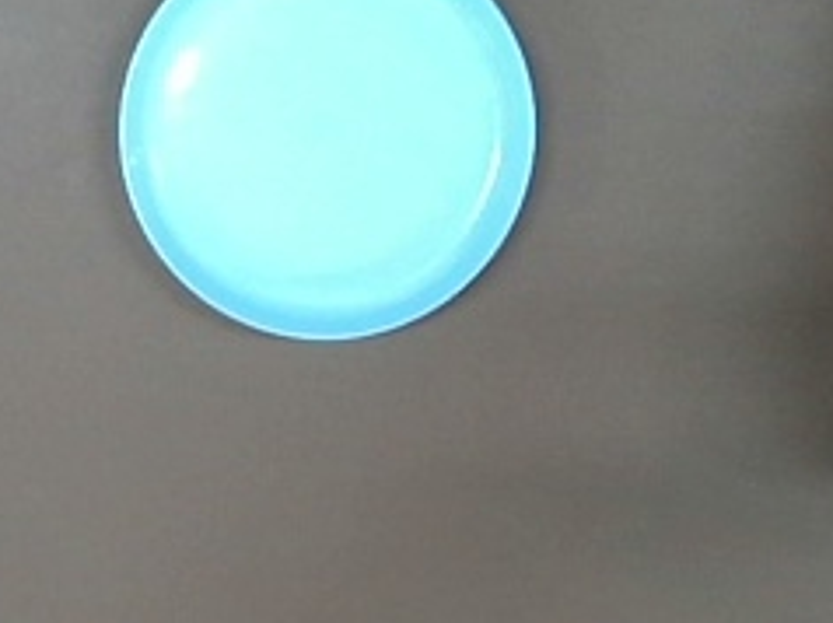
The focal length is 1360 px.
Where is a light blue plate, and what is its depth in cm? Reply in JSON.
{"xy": [330, 103], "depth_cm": 61.6}
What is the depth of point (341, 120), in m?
0.62
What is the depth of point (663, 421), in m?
0.64
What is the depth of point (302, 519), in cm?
65.6
